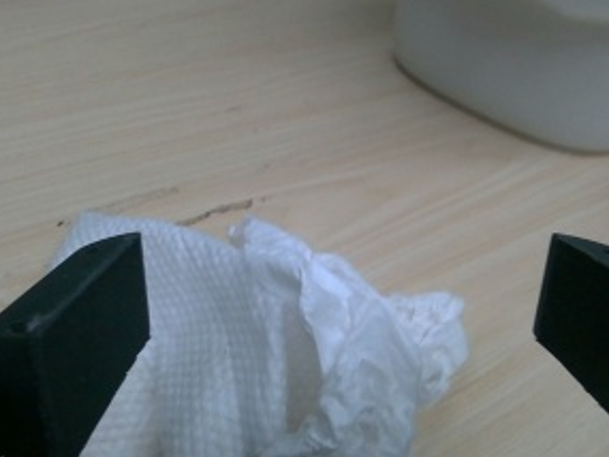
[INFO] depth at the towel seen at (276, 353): 12.5 centimetres
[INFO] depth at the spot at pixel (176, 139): 25.8 centimetres
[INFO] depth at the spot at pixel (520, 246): 21.5 centimetres
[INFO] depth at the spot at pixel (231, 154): 25.0 centimetres
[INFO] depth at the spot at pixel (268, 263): 13.0 centimetres
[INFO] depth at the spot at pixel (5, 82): 29.2 centimetres
